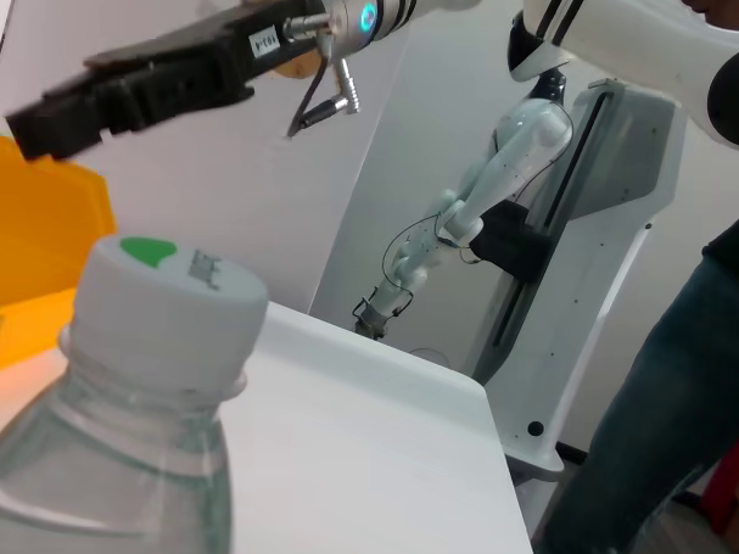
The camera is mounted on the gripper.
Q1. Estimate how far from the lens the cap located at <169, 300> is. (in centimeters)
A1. 11.8 cm

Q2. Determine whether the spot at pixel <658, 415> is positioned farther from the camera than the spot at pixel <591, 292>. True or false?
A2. false

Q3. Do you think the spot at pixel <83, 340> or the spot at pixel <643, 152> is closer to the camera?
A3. the spot at pixel <83, 340>

